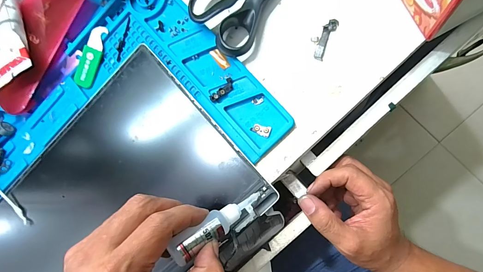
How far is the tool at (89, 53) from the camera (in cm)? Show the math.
Edge pixels: (101, 26), (81, 87)
True span across the line of sight: about 7.4 cm
Span in pixels = sqrt((101 - 81)^2 + (87 - 26)^2) = 64 px
Focal length: about 280 px
Depth = focal length * true span / span in pixels = 280 * 7.4 / 64 = 32.4 cm
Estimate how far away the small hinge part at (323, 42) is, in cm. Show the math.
Edge pixels: (334, 18), (315, 59)
True span across the line of sight: about 4.4 cm
Span in pixels = sqrt((334 - 315)^2 + (59 - 18)^2) = 45 px
Depth = focal length * true span / span in pixels = 280 * 4.4 / 45 = 27.4 cm
